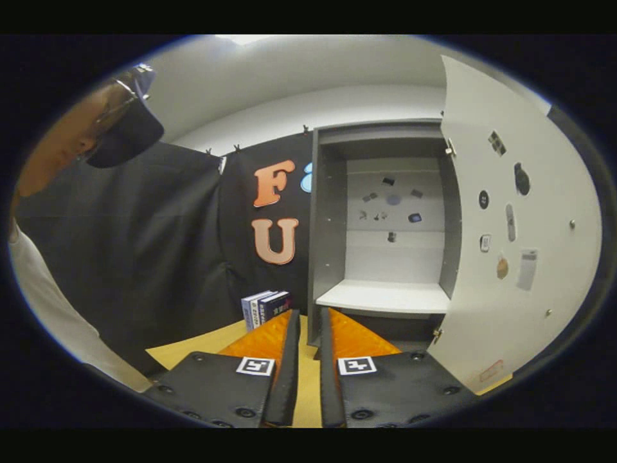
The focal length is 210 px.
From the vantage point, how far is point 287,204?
1.138m

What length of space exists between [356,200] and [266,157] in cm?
76.7

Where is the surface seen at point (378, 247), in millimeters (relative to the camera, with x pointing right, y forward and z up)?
(271, 778, -71)

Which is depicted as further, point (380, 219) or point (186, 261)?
point (186, 261)

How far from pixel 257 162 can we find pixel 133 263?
1.047 meters

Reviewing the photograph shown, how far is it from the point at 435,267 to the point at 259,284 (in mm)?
958

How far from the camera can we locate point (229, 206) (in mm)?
1337

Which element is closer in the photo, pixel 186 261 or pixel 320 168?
pixel 320 168

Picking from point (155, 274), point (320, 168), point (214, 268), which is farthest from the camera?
point (214, 268)

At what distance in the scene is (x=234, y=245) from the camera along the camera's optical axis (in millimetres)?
1302

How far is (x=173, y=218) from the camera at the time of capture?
1069 millimetres

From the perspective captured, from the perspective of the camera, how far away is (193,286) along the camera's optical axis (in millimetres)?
1151

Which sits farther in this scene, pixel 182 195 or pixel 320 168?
pixel 182 195

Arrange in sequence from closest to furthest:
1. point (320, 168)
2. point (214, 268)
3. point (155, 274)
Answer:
point (320, 168) < point (155, 274) < point (214, 268)

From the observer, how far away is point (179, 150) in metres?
1.105

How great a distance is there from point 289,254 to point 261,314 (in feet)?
1.482

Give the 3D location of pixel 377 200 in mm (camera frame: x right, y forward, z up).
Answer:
(269, 787, 139)

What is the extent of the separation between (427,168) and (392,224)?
0.296 metres

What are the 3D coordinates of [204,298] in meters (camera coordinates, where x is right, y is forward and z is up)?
(-0.691, 1.209, -0.501)

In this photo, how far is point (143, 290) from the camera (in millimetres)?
848

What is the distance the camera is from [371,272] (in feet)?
2.564

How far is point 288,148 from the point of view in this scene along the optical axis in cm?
120.8

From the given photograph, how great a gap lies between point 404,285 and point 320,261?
346 millimetres
